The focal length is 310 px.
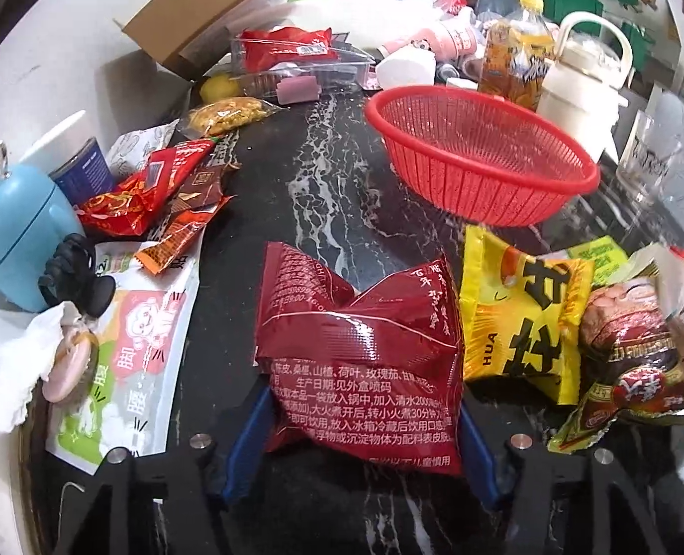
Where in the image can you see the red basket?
(479, 159)

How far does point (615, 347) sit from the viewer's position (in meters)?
0.082

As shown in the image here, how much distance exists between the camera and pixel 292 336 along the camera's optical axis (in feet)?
0.328

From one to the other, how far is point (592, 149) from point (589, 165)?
0.484ft

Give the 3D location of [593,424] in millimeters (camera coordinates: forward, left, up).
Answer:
(82, -102, -58)

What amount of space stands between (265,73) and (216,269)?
319 millimetres

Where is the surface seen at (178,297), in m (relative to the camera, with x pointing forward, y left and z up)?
(0.155, 0.092, -0.010)

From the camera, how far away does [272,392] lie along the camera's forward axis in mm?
101

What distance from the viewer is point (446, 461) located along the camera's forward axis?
8.4 cm

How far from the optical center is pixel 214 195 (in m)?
0.195

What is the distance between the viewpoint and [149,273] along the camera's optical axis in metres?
0.166

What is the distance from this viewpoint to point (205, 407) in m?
0.120

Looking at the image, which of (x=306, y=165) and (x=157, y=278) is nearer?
(x=157, y=278)

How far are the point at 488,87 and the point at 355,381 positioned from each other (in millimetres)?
396

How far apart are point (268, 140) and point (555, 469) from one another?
323 millimetres

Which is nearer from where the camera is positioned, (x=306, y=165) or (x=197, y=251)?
(x=197, y=251)

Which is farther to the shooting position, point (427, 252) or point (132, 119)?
point (132, 119)

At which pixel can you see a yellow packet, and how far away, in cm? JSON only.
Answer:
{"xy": [524, 318], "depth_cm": 10.7}

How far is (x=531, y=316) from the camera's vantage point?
106 millimetres
